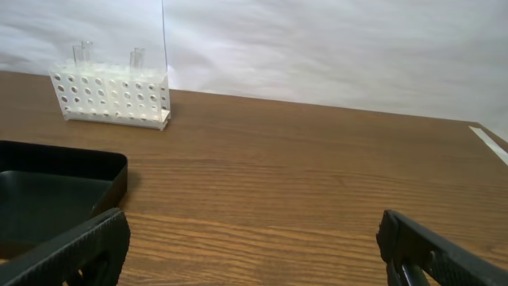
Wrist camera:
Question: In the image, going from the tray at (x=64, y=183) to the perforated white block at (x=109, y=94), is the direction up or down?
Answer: up

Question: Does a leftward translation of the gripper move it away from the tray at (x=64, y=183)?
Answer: no

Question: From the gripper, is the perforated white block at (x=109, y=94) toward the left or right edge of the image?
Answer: left

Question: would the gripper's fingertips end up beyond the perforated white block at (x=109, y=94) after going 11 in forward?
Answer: no

